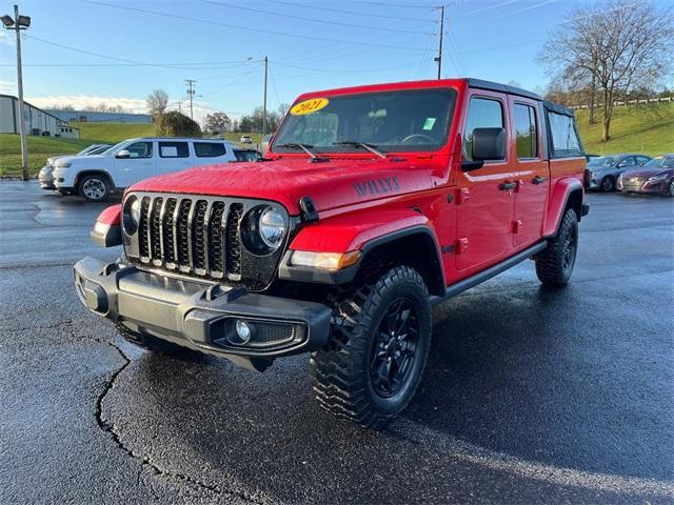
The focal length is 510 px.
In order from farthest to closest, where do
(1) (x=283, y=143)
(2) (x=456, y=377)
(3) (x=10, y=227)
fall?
(3) (x=10, y=227) > (1) (x=283, y=143) > (2) (x=456, y=377)

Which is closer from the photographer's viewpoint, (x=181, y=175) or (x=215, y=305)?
(x=215, y=305)

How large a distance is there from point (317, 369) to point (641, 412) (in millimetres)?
2060

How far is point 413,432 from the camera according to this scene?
289cm

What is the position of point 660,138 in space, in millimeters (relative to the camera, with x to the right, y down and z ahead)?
(30387, -10722, 48281)

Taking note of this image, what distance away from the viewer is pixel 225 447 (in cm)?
272

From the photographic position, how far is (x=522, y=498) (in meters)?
2.36

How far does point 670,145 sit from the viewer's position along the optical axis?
4462cm

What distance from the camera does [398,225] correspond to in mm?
2820

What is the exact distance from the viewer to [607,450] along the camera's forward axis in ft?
9.00

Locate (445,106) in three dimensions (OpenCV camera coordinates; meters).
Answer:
(0.79, -1.05, 3.71)

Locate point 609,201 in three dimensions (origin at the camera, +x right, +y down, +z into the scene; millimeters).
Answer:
(9028, -1694, 17062)

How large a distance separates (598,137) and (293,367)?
58718 millimetres

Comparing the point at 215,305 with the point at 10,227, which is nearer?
the point at 215,305

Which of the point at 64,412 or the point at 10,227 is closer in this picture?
the point at 64,412

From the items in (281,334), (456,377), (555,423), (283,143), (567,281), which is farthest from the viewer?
(567,281)

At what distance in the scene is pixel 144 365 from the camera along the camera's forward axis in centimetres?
371

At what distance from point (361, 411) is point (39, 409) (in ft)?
6.32

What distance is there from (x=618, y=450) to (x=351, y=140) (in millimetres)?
2676

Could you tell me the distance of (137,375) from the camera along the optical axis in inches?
140

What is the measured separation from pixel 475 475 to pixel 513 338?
2099mm

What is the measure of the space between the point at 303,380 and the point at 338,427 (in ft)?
2.13

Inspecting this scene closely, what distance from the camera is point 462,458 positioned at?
105 inches
